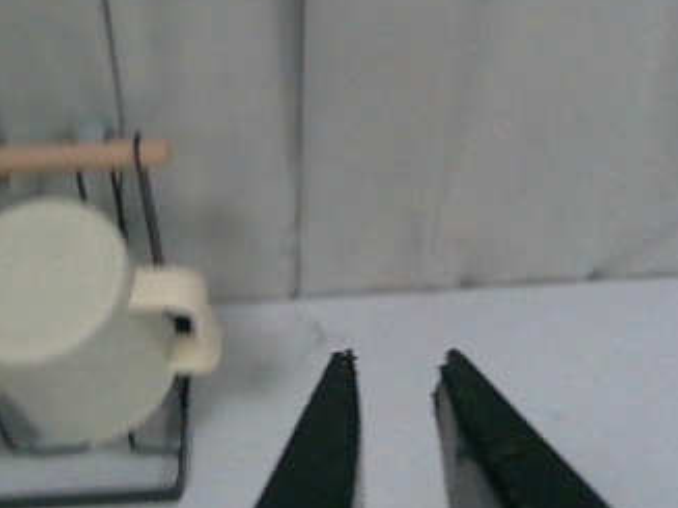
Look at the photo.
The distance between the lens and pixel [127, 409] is 38 cm.
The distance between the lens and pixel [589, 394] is 49 cm.
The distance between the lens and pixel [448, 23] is 40 cm.
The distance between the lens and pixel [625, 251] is 55 cm.
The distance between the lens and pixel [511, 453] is 8 cm.
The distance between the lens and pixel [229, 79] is 42 cm.
